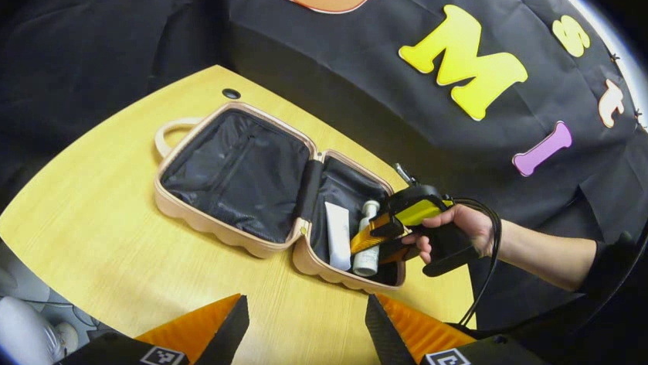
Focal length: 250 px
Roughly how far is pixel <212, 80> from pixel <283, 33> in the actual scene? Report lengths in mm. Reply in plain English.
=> 230 mm or so.
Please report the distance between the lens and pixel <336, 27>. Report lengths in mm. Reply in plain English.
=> About 501 mm from the camera.
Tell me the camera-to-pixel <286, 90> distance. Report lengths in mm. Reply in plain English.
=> Close to 653 mm.
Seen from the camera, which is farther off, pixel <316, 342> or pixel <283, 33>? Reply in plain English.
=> Pixel <283, 33> is the more distant one.
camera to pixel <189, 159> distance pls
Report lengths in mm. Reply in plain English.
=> Maybe 312 mm.
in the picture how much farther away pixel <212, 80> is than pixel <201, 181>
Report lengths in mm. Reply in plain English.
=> It's 232 mm deeper.
